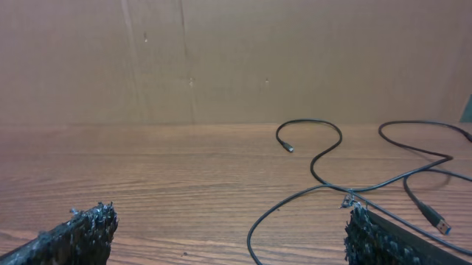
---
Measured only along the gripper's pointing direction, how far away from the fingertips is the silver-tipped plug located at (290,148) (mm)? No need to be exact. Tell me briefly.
About 371 mm, forward only.
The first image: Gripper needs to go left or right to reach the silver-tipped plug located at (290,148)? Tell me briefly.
Should be right.
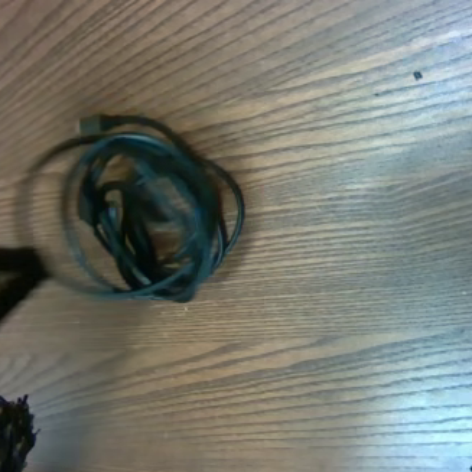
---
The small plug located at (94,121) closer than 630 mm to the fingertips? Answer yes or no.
Yes
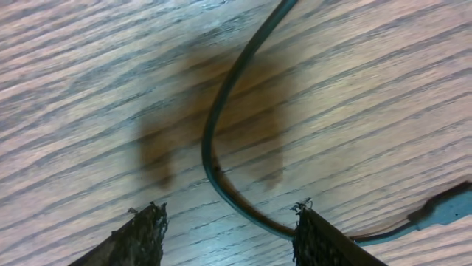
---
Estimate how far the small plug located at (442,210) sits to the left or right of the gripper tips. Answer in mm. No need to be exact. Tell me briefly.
It comes to 103 mm to the right.
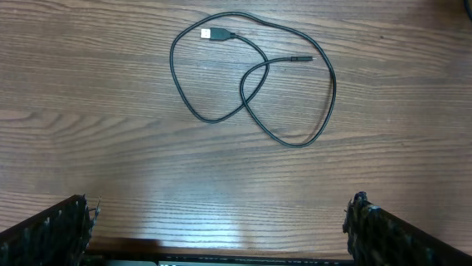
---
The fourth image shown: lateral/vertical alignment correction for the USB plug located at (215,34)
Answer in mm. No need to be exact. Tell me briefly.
Go 10 mm to the left and 10 mm up.
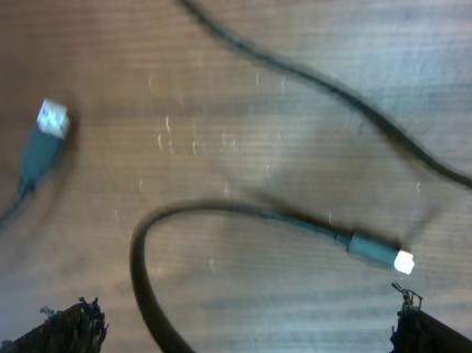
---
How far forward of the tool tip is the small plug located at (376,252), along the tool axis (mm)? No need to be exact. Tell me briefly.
73 mm or so.
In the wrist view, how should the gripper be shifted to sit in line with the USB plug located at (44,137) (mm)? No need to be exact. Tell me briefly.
Go 120 mm to the left and 17 mm up.
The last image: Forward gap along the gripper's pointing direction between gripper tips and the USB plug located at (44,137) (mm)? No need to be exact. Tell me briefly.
I'd say 125 mm.
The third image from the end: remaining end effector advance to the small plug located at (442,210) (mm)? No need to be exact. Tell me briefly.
It's 19 mm.
